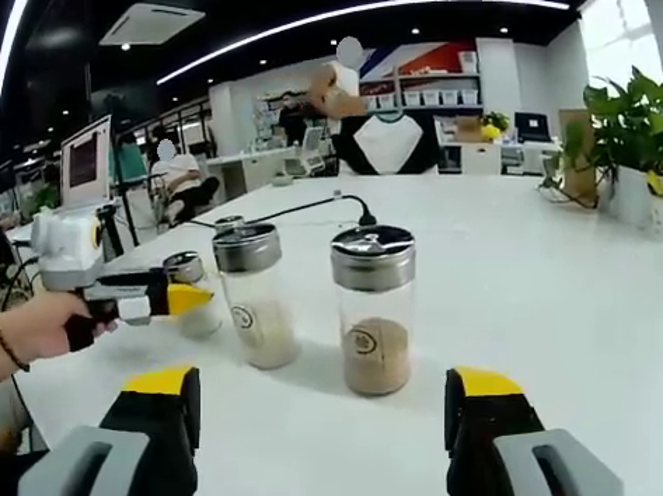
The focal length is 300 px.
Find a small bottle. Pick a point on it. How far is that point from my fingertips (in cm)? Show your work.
Where the fingertips would meet: at (346, 361), depth ≈ 12.8 cm
Small bottle: at (245, 250), depth ≈ 20.8 cm
Forward = object depth - fingertip depth = 20.8 - 12.8 = 8.0 cm
Right of the fingertips ≈ -6.5 cm
Down from the fingertips ≈ -4.9 cm
Distance = √(forward² + right² + down²) = √(8.0² + (-6.5)² + (-4.9)²) = 11.4 cm
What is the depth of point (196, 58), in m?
3.724
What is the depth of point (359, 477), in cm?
13.8
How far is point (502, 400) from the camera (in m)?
0.073
